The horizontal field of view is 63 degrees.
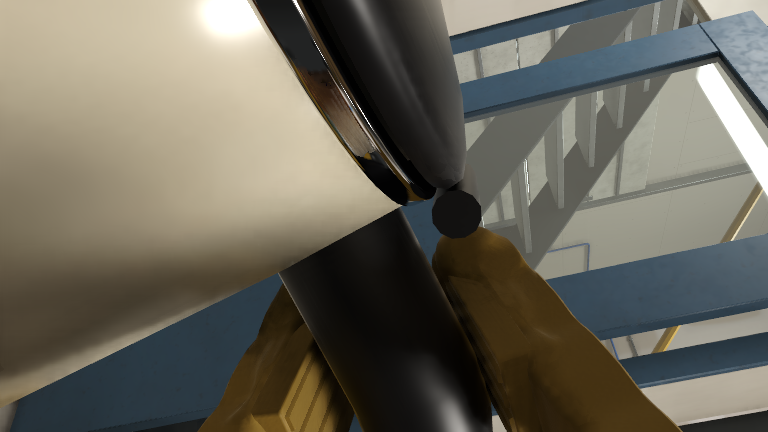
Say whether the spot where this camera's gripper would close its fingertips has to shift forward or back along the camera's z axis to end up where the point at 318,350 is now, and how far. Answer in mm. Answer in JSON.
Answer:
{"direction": "back", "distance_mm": 22}

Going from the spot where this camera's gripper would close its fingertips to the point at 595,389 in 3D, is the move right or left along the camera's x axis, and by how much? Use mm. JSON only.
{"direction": "right", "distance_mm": 24}

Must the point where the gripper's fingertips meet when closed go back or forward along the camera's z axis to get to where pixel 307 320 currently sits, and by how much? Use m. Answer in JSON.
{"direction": "back", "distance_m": 0.030}

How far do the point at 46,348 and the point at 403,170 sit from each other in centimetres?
5.2

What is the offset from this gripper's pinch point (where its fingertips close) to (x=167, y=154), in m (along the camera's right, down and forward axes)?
(-0.024, -0.025, -0.075)

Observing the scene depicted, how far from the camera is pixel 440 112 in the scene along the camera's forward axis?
2.79 inches

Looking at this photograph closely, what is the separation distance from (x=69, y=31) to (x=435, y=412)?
0.253 feet

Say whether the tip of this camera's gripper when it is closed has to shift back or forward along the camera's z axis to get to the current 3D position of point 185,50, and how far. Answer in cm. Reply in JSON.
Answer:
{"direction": "back", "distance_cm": 8.1}

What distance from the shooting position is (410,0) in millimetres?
63

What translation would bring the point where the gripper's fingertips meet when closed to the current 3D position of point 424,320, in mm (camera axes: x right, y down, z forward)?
(3, -2, -33)

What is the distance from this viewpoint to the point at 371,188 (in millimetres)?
77

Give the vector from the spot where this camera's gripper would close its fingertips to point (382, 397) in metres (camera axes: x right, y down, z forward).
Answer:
(-0.004, 0.010, -0.033)

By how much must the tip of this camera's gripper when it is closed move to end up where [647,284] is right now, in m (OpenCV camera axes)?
(0.541, 0.122, 1.168)

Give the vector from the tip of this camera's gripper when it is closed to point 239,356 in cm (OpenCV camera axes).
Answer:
(-33.2, 30.0, 129.7)

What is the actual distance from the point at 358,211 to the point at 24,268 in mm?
38

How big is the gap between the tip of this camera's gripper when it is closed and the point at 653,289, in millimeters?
1287

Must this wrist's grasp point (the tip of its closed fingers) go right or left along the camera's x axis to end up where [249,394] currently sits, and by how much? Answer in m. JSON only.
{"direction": "left", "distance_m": 0.027}

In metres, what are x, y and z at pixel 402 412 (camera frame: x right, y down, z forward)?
(0.003, 0.032, 0.101)

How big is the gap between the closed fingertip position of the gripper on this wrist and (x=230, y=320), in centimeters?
143.8

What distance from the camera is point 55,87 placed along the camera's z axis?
5.2cm
